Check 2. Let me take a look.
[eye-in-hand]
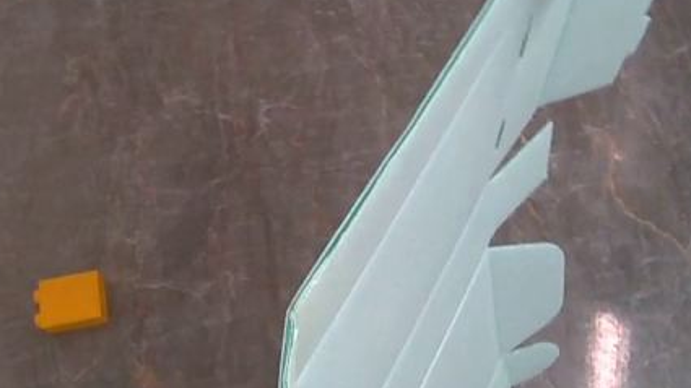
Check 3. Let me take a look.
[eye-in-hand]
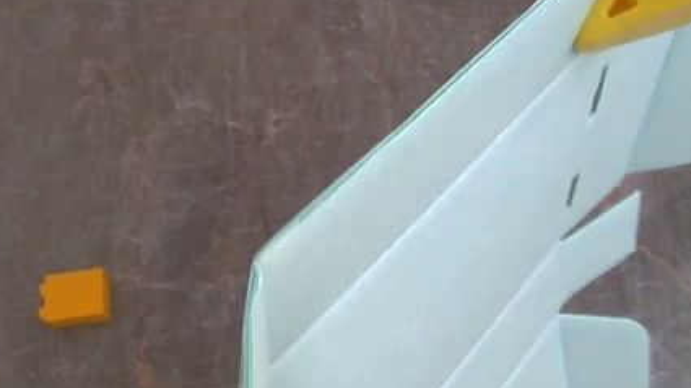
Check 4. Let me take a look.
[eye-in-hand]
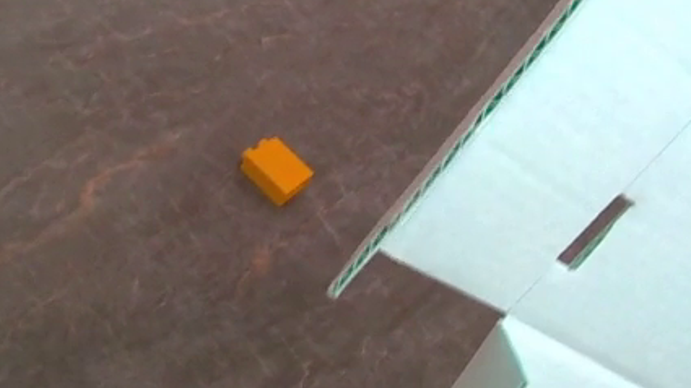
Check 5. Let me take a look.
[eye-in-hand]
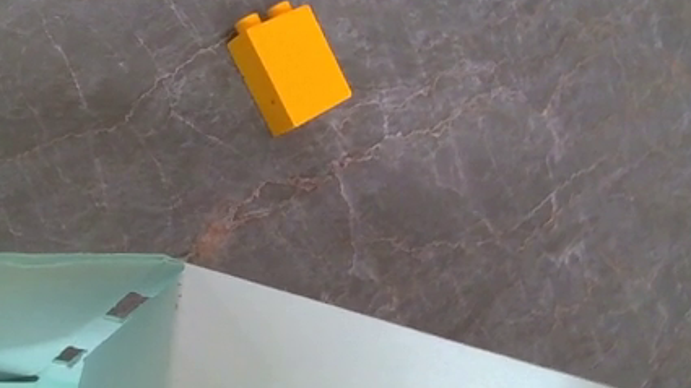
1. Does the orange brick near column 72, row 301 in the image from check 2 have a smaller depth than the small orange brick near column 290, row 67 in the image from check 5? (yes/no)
No
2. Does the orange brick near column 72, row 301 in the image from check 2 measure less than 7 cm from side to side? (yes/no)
Yes
